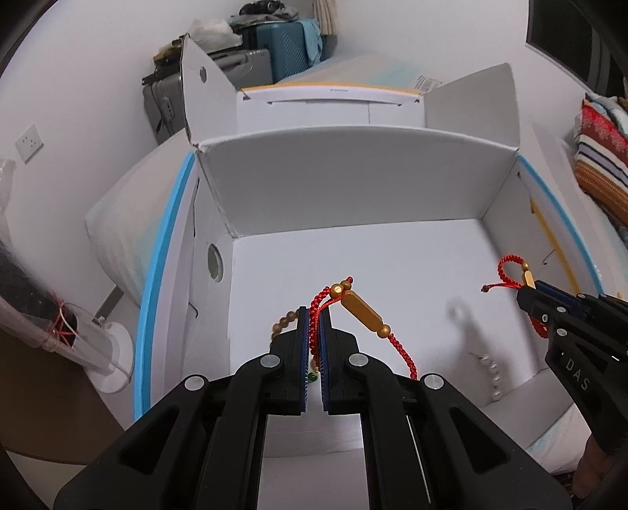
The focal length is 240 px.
Prompt: How far into the scene is the spot at pixel [116, 339], counting from the camera?
Response: 0.67 m.

Prompt: Which sits further from the lens, the spot at pixel [280, 442] or the spot at pixel [458, 249]?
Response: The spot at pixel [458, 249].

Prompt: Depth of the spot at pixel [408, 331] from the viewer?
Response: 0.20 m.

Prompt: For this image, determine the depth of the spot at pixel [462, 162].
Response: 0.20 m.

Prompt: Out of the spot at pixel [466, 197] and the spot at pixel [407, 395], which is closer in?
Response: The spot at pixel [407, 395].

Prompt: how far is the spot at pixel [458, 249] from the spot at pixel [116, 339] in real life
Response: 1.07 m.

Prompt: what is distance between the spot at pixel [280, 442] and the spot at pixel [462, 162]
Response: 0.31 m.

Prompt: Checking: how far is the spot at pixel [408, 331] from the spot at pixel [407, 395]?
Response: 0.15 m.

